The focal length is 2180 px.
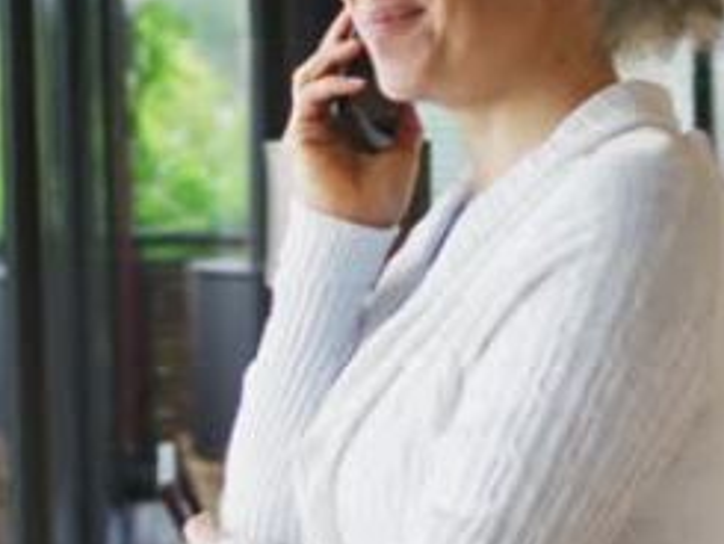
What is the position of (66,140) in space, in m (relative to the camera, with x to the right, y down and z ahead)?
(-0.76, -0.34, 5.61)

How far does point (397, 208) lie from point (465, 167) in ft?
0.27

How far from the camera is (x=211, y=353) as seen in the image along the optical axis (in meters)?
7.12

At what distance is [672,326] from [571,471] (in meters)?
0.10

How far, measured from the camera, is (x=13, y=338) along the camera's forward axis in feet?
11.5

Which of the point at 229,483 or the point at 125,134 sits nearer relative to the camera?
the point at 229,483

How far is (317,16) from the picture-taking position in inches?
322

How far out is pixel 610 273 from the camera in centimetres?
124

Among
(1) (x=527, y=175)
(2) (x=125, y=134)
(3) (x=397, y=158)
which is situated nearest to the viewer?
(1) (x=527, y=175)

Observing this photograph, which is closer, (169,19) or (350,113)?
(350,113)

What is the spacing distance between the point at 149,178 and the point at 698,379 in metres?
7.23

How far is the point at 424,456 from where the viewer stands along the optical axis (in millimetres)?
1291

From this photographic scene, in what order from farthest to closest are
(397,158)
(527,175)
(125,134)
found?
1. (125,134)
2. (397,158)
3. (527,175)

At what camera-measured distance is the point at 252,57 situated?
688 cm

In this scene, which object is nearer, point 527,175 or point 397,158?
point 527,175

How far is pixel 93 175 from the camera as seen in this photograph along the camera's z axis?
648 cm

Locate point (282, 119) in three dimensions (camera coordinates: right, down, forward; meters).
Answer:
(-0.25, -0.48, 6.87)

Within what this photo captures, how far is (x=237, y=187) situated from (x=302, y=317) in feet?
22.4

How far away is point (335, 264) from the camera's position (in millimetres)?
1548

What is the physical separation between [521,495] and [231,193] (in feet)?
23.6

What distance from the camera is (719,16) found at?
150 centimetres

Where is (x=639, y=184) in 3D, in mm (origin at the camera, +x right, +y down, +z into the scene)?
(160, -50, 1262)

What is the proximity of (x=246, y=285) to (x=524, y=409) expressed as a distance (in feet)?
18.9
